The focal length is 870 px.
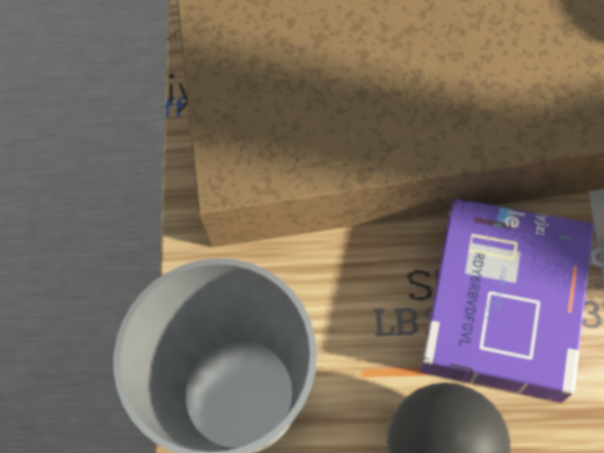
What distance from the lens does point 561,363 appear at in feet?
1.385

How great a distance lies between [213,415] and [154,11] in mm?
1225

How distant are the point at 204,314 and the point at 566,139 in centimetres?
20.0

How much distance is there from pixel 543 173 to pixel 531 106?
3.5 centimetres

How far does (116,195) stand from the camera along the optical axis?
1.416 meters

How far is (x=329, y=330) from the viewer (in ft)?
1.515

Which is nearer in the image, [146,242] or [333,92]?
[333,92]

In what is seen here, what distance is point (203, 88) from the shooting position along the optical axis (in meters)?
0.464

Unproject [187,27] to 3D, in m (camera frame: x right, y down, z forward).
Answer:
(-0.063, -0.110, 0.480)

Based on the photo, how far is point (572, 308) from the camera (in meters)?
0.432

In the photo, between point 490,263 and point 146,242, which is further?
point 146,242

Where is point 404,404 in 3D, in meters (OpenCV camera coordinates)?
(0.047, 0.083, 0.405)

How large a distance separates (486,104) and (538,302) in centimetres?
10.4

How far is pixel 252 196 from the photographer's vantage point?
1.440ft

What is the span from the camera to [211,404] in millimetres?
446

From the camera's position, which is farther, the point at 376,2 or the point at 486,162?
the point at 376,2

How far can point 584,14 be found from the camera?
468 millimetres
